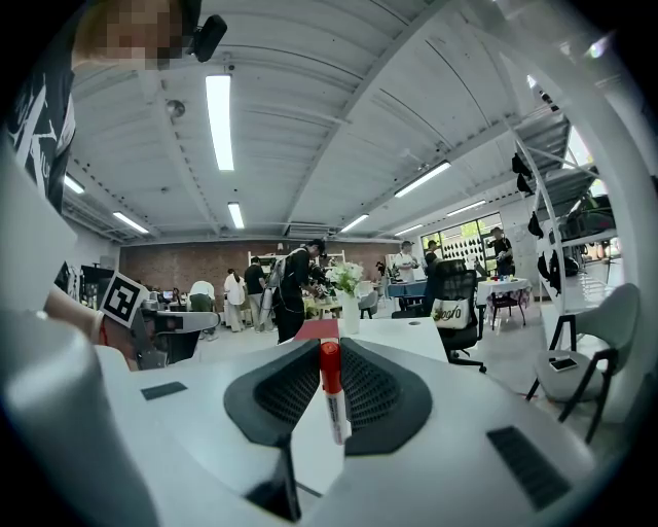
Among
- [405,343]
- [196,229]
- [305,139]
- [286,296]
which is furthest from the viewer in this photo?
[196,229]

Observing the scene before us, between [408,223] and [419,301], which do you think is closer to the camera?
[419,301]

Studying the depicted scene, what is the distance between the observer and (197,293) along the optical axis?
2.63 metres

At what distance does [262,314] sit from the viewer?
1.59 m

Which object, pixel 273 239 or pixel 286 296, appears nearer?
pixel 286 296

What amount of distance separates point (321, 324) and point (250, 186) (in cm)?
299.7

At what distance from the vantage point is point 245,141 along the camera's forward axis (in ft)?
5.32

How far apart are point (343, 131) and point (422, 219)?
3903 mm

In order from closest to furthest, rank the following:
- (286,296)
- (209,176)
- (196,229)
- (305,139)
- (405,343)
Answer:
(405,343), (286,296), (305,139), (209,176), (196,229)

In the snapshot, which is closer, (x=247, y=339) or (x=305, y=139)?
(x=305, y=139)

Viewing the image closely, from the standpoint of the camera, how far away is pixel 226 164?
1.49 metres

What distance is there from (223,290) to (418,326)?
4.99m

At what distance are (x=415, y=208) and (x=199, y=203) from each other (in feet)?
18.06

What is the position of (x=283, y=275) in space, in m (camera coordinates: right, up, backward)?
(-0.504, -0.139, -1.636)

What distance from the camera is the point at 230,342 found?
2608mm

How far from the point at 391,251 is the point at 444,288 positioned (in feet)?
12.56

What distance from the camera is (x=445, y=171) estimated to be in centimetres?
246.4

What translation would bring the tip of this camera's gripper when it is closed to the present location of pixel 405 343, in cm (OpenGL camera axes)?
(27.5, -23.4, -38.0)

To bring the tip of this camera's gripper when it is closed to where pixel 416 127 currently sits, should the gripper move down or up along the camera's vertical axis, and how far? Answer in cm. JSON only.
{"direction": "up", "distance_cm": 193.3}

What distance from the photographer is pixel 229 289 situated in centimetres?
313.1

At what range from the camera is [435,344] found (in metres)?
0.42

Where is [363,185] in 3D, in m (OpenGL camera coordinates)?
(0.708, 1.630, -3.082)

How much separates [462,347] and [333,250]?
4.17 metres

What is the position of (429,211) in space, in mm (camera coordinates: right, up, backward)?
(2944, 1514, -4061)

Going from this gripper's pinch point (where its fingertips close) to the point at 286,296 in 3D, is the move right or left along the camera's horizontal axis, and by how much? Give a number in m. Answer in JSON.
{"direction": "left", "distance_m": 0.450}

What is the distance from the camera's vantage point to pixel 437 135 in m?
1.67

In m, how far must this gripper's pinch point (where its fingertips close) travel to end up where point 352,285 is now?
0.55
